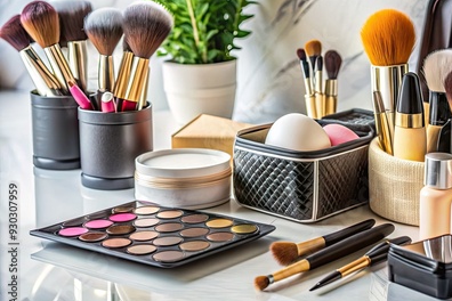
(1) Give me a length estimate for the dark cylindrical brush holder located at [113, 146]. Report lengths in m. Answer in JSON.
Solution: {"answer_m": 0.10}
(2) Estimate the physical length of the eyeshadow palette from the picture. Report lengths in m. Answer in JSON.
Solution: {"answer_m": 0.20}
(3) distance from camera to the dark cylindrical brush holder located at [113, 146]? Report lengths in m. Answer in JSON.
Solution: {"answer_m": 1.30}
